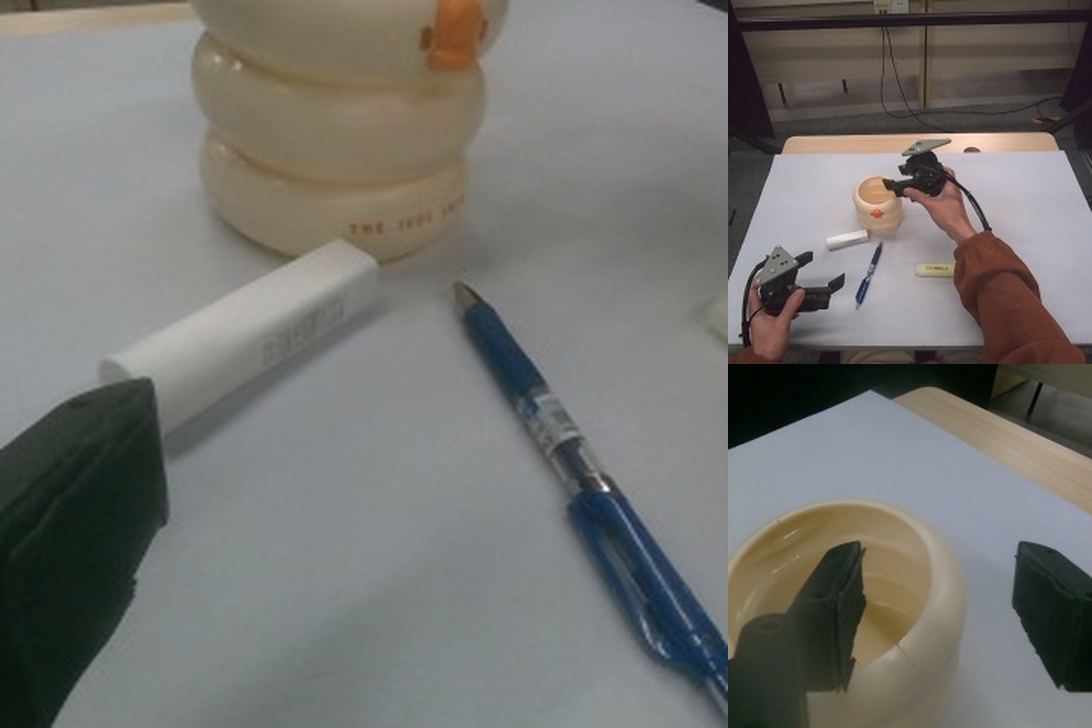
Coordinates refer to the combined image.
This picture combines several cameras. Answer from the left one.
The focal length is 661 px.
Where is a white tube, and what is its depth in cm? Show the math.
Location: (250, 331)
Endpoints: (224, 295), (263, 371)
Span in pixels = √((263 - 224)² + (371 - 295)²) = 85 px
Physical span ≈ 2.4 cm
Depth = focal length × physical span / span in pixels = 661 × 2.4 / 85 = 18.7 cm
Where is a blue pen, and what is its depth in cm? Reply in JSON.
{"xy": [583, 487], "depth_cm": 17.2}
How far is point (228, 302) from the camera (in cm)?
18.7
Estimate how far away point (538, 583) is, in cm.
15.9
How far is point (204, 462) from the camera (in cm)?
17.3
